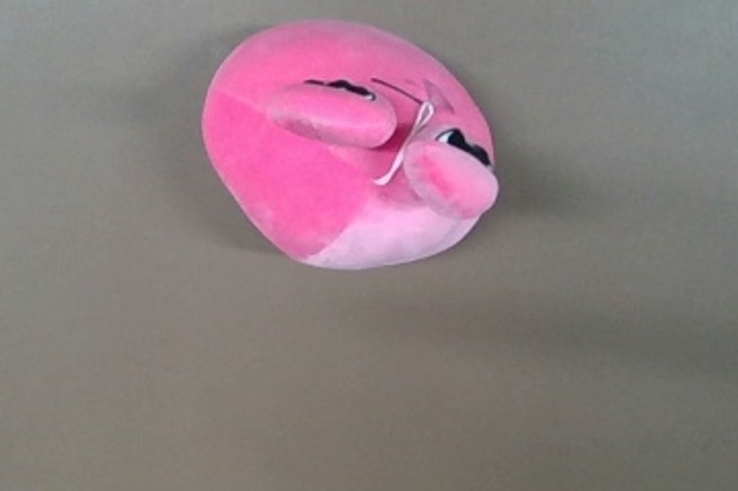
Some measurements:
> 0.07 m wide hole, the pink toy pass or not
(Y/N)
N.
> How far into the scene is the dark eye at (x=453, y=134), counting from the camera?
0.408 m.
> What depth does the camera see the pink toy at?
0.384 m.
